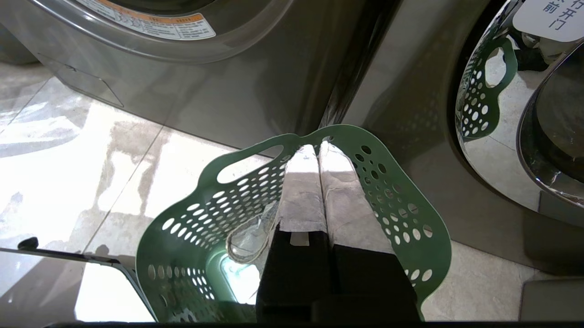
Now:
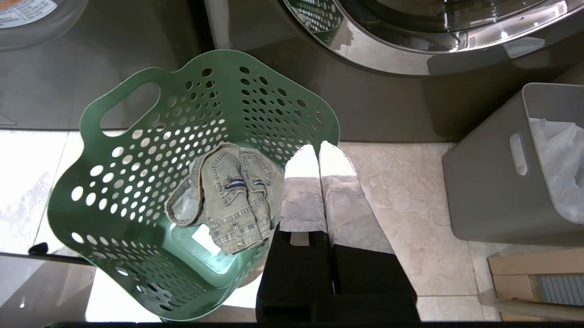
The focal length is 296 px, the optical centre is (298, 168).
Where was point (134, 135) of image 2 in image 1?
[239, 183]
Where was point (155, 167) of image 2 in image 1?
[238, 206]
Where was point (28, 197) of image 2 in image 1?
[109, 178]
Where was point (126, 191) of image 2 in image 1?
[205, 222]
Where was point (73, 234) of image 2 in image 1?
[152, 263]
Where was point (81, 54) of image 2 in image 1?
[213, 79]
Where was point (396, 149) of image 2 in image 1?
[475, 255]
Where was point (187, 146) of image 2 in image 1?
[273, 192]
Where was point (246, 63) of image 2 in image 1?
[373, 145]
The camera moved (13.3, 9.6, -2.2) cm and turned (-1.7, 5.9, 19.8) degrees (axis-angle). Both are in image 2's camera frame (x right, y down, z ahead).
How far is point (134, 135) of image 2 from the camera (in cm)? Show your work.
Match in image 1: (239, 183)
Lens distortion: small
Corrected for the turn = (239, 183) rotated by (1.7, -5.9, -19.8) degrees = (215, 199)
Parallax in x = 215 - 134 = 81 px
Pixels from centre = 215 - 298 = -83 px
Depth = (focal length · move right - pixels from centre · move ahead) / parallax = (296 · 13.3 - (-83) · (-2.2)) / 81 = (3936.8 - 182.6) / 81 = 3754.2 / 81 = 46.3 cm
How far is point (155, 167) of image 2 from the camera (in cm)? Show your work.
Match in image 1: (238, 206)
Lens distortion: small
Corrected for the turn = (238, 206) rotated by (1.7, -5.9, -19.8) degrees = (222, 222)
Parallax in x = 222 - 155 = 67 px
Pixels from centre = 222 - 298 = -76 px
Depth = (focal length · move right - pixels from centre · move ahead) / parallax = (296 · 13.3 - (-76) · (-2.2)) / 67 = (3936.8 - 167.2) / 67 = 3769.6 / 67 = 56.3 cm
